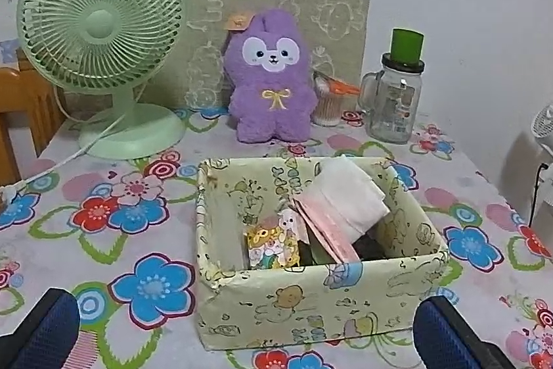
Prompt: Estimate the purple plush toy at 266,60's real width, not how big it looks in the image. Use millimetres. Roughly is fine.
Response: 123 millimetres

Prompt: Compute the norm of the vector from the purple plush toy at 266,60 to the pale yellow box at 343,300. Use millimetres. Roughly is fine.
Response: 423 millimetres

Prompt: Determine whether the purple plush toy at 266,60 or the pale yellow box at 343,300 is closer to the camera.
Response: the pale yellow box

